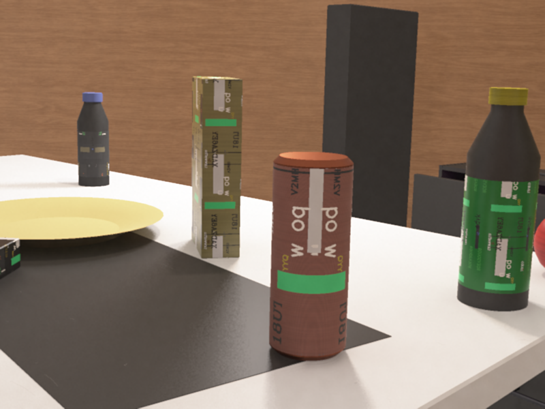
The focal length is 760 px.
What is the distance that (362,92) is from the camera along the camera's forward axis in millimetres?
2579

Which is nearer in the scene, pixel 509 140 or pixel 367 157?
pixel 509 140

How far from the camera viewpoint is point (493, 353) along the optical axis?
0.527 m

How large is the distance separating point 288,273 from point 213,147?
0.277 m

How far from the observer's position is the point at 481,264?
617 millimetres

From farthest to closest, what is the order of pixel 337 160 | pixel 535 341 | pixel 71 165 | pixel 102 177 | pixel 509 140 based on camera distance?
1. pixel 71 165
2. pixel 102 177
3. pixel 509 140
4. pixel 535 341
5. pixel 337 160

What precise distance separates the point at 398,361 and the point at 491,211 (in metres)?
0.167

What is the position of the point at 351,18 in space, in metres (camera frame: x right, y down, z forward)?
(0.259, -0.607, 2.478)

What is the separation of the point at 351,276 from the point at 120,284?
0.212 meters

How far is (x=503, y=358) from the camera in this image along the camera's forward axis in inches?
20.40

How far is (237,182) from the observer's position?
0.754 meters

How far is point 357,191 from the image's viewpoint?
263.6cm

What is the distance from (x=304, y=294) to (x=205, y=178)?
28.1cm

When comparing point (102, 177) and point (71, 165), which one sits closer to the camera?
point (102, 177)

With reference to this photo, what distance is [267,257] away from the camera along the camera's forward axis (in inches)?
30.44

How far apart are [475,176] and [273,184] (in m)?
0.199

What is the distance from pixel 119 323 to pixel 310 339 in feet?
0.512

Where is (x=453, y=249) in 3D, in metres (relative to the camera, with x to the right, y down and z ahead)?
(0.196, 0.049, 0.824)

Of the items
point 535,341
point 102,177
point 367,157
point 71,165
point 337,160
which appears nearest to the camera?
point 337,160

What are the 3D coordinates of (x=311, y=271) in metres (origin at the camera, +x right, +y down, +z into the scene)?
(0.025, 0.043, 0.489)

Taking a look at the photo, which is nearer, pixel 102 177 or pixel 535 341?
pixel 535 341

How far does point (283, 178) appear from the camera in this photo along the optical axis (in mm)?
487

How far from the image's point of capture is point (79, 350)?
51.3 centimetres
